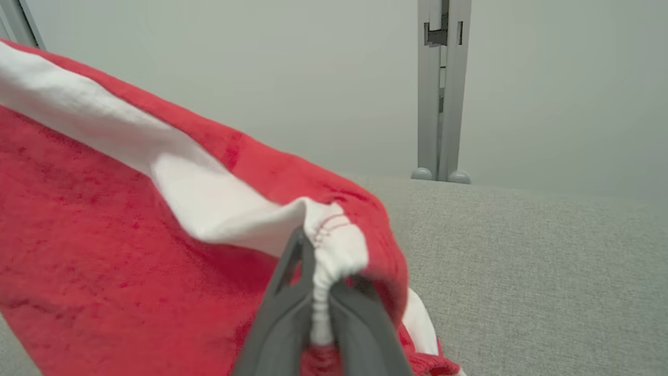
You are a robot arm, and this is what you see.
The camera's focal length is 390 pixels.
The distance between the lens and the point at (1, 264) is 148 mm.
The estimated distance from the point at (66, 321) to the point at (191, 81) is 809 mm.
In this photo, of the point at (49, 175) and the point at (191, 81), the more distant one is the point at (191, 81).
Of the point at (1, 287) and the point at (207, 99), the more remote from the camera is the point at (207, 99).
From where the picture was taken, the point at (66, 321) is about 152 mm away.
